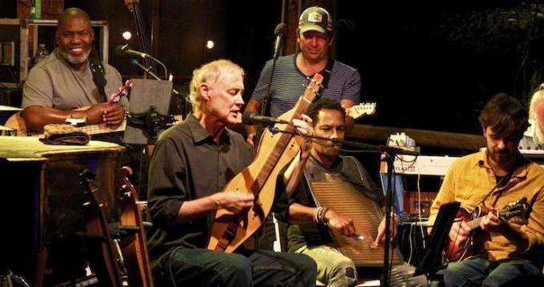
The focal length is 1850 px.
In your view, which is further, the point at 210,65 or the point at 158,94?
the point at 158,94

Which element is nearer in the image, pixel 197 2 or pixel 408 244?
pixel 408 244

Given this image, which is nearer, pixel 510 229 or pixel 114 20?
pixel 510 229

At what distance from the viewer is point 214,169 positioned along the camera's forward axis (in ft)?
32.5

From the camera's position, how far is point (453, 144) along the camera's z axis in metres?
15.4

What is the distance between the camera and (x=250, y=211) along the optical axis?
9814 mm

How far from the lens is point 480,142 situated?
15.0 metres

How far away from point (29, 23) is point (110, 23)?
3.45m

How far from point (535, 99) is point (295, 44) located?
3730 millimetres

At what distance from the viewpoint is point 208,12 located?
20.9m

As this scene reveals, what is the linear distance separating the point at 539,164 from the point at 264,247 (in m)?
2.47

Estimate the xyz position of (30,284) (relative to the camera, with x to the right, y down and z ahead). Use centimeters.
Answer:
(-116, 68, 887)

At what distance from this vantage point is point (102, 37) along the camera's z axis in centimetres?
1594

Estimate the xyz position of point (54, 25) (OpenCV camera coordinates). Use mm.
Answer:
(-1868, -1008, 15827)

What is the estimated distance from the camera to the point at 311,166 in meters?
11.4

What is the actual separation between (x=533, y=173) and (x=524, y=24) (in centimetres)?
1124

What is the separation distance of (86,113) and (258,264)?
364cm

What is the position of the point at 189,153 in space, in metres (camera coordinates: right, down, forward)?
(-0.44, 0.05, 9.76)

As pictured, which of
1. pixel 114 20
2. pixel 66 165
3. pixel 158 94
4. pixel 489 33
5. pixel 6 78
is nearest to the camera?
pixel 66 165

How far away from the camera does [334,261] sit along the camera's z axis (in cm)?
1070

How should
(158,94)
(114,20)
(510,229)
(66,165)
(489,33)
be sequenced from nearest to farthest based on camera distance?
(66,165) → (510,229) → (158,94) → (114,20) → (489,33)

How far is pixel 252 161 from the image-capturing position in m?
10.1

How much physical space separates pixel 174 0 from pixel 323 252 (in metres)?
9.55
